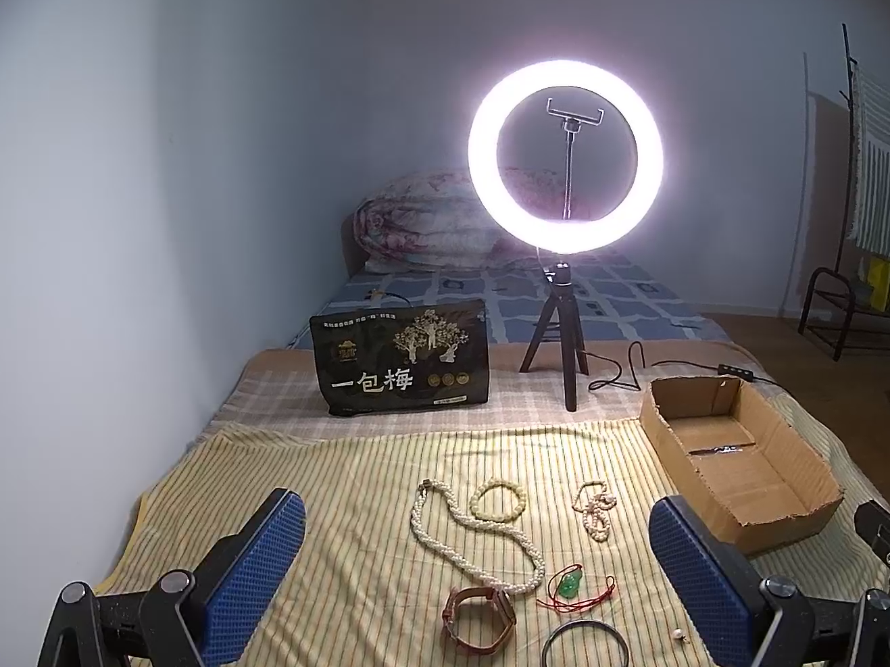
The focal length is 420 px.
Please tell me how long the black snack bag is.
231 millimetres.
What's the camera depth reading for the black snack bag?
546 millimetres.
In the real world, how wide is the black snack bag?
140 millimetres.
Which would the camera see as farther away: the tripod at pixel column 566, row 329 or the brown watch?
The tripod.
